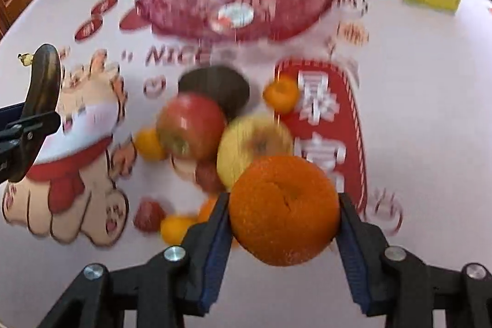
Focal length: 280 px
What does the orange at (284, 203) measure across?
[A] 92 mm [B] 62 mm [C] 42 mm
C
Depth of the orange at (284, 203) from the viewer?
[A] 189 mm [B] 93 mm
B
how far the red apple at (191, 122) from the orange at (284, 203)
[A] 157 mm [B] 104 mm
A
